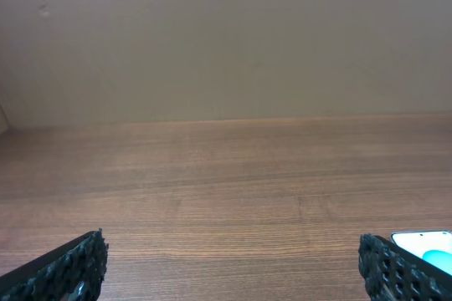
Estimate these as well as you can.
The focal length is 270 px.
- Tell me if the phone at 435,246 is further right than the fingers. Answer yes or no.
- Yes
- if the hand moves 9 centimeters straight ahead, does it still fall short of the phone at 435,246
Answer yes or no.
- Yes
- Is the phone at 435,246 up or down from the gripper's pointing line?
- Down
